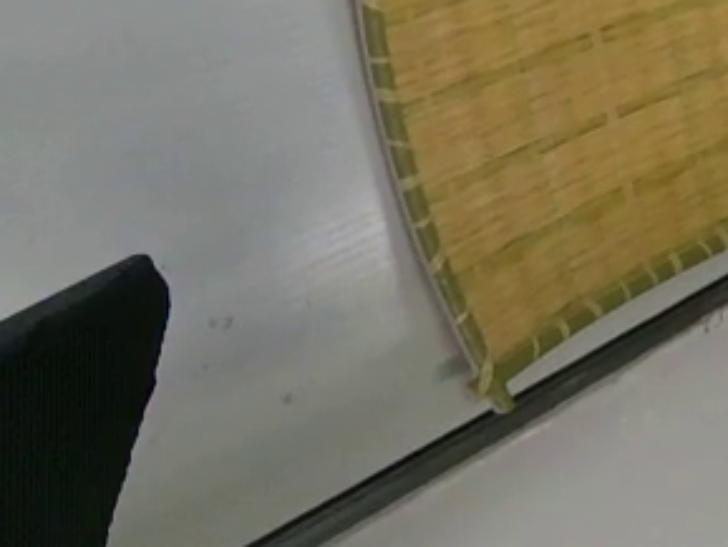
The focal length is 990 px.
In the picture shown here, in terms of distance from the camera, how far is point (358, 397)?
38.4 cm

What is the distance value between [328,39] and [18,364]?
0.253 m

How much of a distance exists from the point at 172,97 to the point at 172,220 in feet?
0.133

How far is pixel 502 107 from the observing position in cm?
37.9

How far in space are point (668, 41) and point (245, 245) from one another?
20.4 centimetres

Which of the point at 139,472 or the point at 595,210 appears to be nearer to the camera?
the point at 139,472

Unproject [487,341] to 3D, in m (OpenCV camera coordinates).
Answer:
(0.048, 0.026, 0.383)

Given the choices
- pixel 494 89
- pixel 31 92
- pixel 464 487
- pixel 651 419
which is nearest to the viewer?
pixel 31 92

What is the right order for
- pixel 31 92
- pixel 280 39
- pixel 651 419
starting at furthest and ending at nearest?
pixel 651 419 > pixel 280 39 > pixel 31 92

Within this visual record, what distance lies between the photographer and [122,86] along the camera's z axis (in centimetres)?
31.7

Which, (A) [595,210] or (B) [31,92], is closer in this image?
(B) [31,92]

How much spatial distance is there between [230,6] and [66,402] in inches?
9.04

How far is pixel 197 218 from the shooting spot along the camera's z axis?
33.9cm

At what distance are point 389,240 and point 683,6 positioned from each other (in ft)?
0.555

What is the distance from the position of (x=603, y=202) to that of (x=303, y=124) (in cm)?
13.9

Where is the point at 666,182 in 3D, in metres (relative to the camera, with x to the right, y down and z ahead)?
(0.134, -0.040, 0.425)

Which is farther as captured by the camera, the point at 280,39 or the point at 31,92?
the point at 280,39

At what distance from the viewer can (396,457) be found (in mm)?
399

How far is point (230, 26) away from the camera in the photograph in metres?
0.327

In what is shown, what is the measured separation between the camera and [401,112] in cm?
35.6

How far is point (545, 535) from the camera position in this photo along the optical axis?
0.436 m

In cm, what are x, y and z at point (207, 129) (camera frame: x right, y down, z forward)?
(-5.1, -4.8, 33.3)

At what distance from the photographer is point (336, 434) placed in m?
0.384
